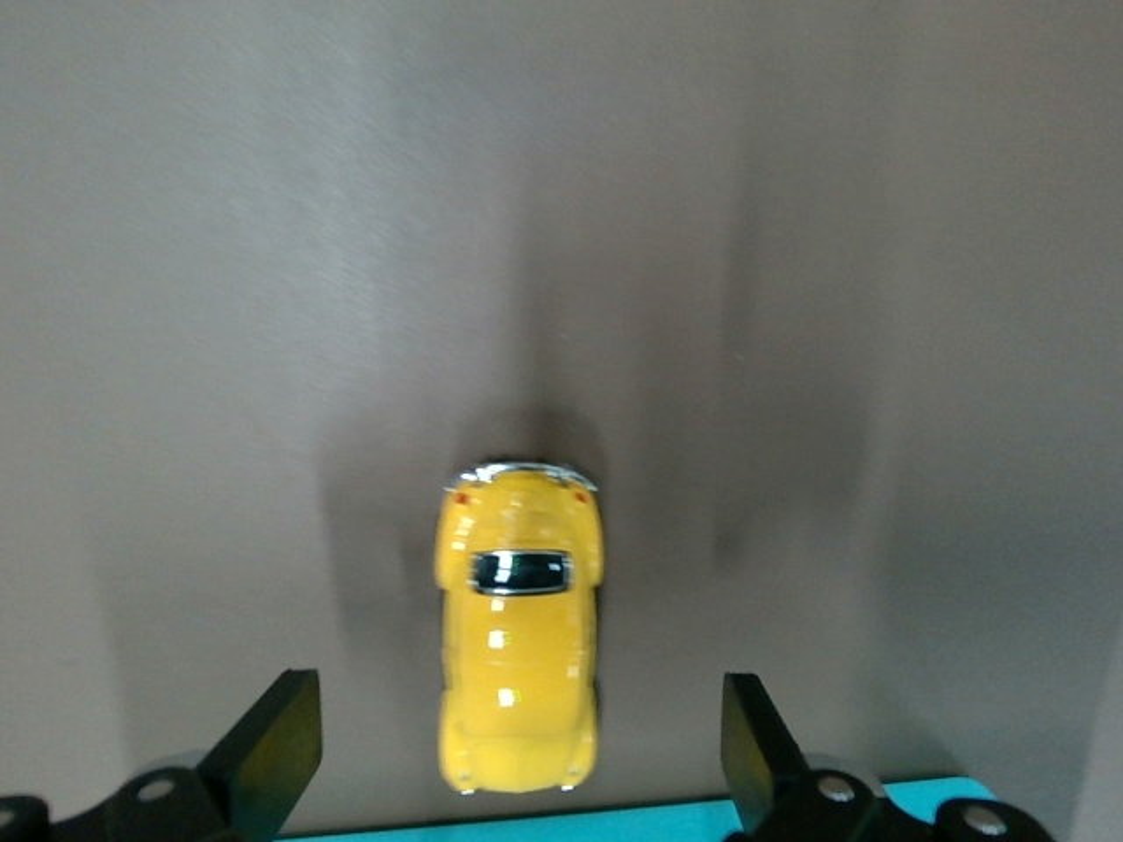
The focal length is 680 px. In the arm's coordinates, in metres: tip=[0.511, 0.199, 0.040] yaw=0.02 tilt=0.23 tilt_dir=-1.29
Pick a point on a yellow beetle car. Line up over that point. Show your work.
Yellow beetle car: at (520, 548)
Going straight down, the gripper lands at: (524, 655)
Gap right in the picture ≈ 0.000 m
Gap up in the picture ≈ 0.028 m
Picture right, in the arm's axes = (cos(yaw), sin(yaw)) = (cos(0.02), sin(0.02)) = (1.000, 0.020)
Picture up, in the arm's axes = (-sin(yaw), cos(yaw)) = (-0.020, 1.000)
Move = gap right × picture right + gap up × picture up = 0.000 × (1.000, 0.020) + 0.028 × (-0.020, 1.000) = (-0.001, 0.028) m
Goal = tip + move = (0.511, 0.199) + (-0.001, 0.028) = (0.510, 0.227) m
Length of the move = √((-0.001)² + 0.028²) = 0.028 m
Lined up to begin with (within 0.02 m)? 0.028 ≥ 0.02, so no
